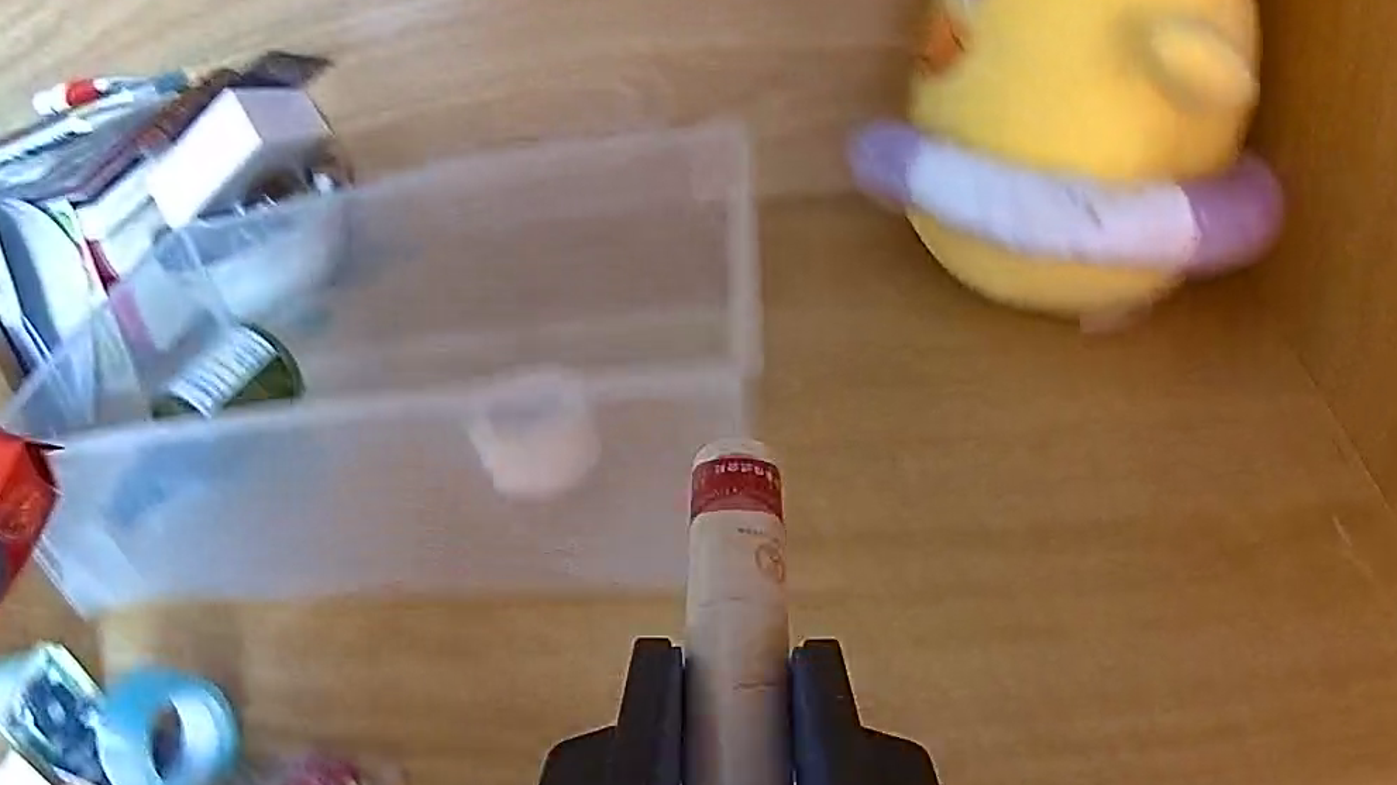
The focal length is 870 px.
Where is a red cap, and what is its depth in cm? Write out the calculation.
Pixel: (737, 485)
Endpoints: (691, 485), (780, 485)
Size in pixels = 780 - 691 = 89 px
Physical size ~ 1.4 cm
Distance = focal length * physical size / size in pixels = 870 * 1.4 / 89 = 13.7 cm
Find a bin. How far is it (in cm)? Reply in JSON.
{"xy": [602, 508], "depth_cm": 21.9}
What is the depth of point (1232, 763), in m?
0.172
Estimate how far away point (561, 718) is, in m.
0.212
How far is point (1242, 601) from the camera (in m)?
0.206
